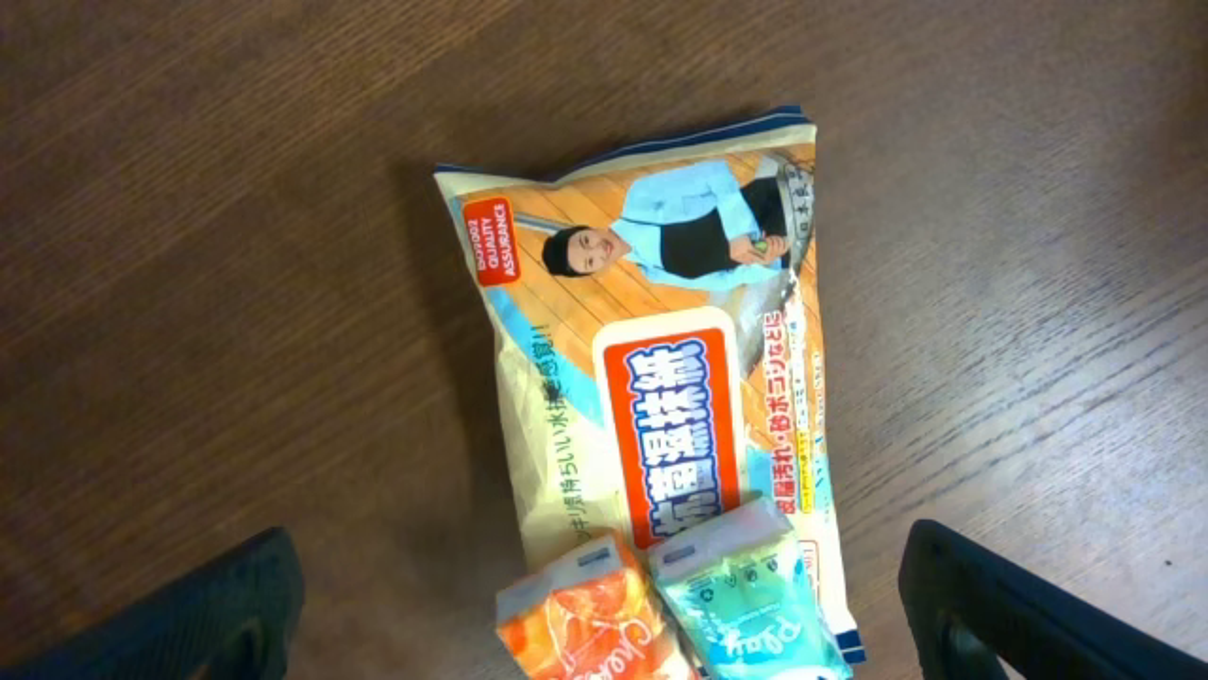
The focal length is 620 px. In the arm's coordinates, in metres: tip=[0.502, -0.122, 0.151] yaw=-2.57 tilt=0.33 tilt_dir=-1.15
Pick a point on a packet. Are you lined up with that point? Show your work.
Packet: at (644, 257)
Where the gripper would land: (585, 391)
Offset right in the image ≈ 0.019 m
Offset up in the image ≈ 0.047 m
Image right, in the arm's axes = (cos(yaw), sin(yaw)) = (cos(-2.57), sin(-2.57)) = (-0.841, -0.541)
Image up, in the arm's axes = (-sin(yaw), cos(yaw)) = (0.541, -0.841)
Move = offset right × image right + offset up × image up = 0.019 × (-0.841, -0.541) + 0.047 × (0.541, -0.841) = (0.009, -0.050) m
Goal = tip + move = (0.502, -0.122) + (0.009, -0.050) = (0.511, -0.172) m
Length of the move = √(0.009² + (-0.050)²) = 0.051 m
Lined up (within 0.02 m)? 0.051 ≥ 0.02, so no
